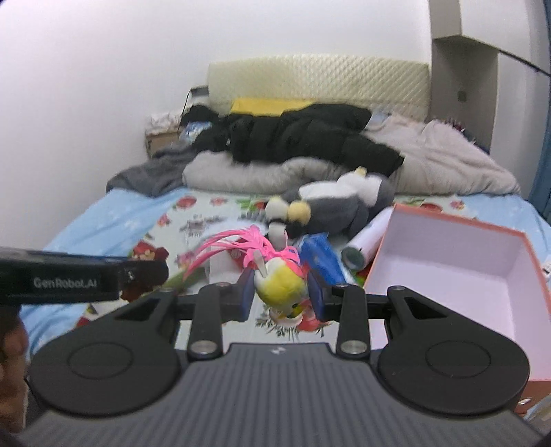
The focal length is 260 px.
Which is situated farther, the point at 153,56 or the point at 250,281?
the point at 153,56

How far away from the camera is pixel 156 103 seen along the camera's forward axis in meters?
1.716

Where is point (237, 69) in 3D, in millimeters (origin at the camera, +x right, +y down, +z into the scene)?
(-335, -1150, 1794)

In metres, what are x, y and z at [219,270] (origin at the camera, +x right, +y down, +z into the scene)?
(-0.111, 0.106, 0.461)

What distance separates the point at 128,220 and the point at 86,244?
0.158 meters

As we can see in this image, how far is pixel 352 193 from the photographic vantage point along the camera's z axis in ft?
1.868

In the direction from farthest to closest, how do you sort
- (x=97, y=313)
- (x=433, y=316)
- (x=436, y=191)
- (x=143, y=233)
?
(x=436, y=191) > (x=143, y=233) > (x=97, y=313) > (x=433, y=316)

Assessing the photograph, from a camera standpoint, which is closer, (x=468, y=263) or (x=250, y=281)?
(x=250, y=281)

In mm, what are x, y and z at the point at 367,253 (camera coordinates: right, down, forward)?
(167, 76, 461)

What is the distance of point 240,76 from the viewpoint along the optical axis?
181.3 cm

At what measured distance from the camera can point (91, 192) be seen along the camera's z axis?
51.14 inches

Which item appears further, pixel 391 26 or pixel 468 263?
pixel 391 26

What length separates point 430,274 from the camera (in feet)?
1.442

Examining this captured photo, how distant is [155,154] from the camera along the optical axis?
1090 mm

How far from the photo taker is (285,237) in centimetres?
49.8

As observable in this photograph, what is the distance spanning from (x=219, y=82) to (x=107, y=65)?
94.2cm

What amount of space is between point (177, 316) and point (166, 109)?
2.146 m

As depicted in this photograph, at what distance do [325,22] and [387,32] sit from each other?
0.509m

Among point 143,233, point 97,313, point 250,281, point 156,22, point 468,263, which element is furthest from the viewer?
point 156,22

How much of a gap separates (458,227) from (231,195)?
63.3cm

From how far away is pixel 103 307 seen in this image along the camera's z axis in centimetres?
36.3

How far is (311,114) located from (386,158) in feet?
1.267

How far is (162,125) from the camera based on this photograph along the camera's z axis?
1752 millimetres
